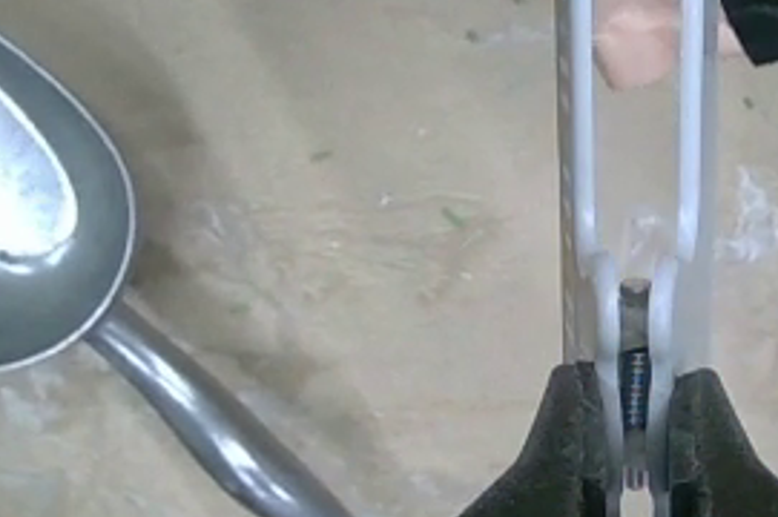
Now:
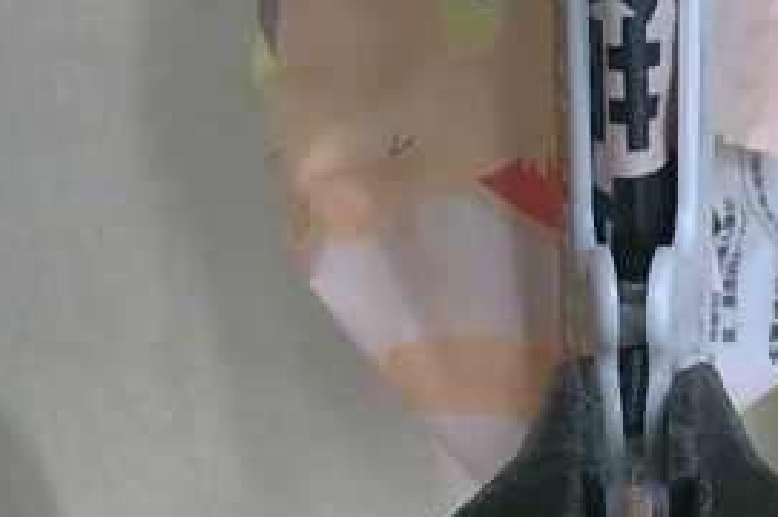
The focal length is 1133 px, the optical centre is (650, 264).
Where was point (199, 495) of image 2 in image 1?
[273, 32]
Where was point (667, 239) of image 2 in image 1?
moved
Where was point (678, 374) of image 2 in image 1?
on the gripper
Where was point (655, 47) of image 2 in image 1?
out of view
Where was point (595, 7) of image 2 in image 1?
out of view
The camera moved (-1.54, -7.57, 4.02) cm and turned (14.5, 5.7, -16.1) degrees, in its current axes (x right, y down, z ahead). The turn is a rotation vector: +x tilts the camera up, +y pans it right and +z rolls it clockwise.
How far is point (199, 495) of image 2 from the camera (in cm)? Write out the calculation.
In image 1: (273, 32)
Lens distortion: small
Without the rotation = (273, 32) rotated by (-14.5, -5.7, 16.1) degrees = (199, 204)
Shift in y = 204 − 495 = -291 px
Pixels from centre = 204 − 264 = -60 px
Depth = (focal length × move down − pixels from centre × move ahead) ÷ shift = (1133 × (-7.57) − (-60) × 4.02) ÷ (-291) = (-8576.81 − (-241.2)) ÷ (-291) = -8335.61 ÷ (-291) = 28.6 cm
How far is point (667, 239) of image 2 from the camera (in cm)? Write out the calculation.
In image 1: it moved, so can't triangulate
Depth ≈ 14.7 cm
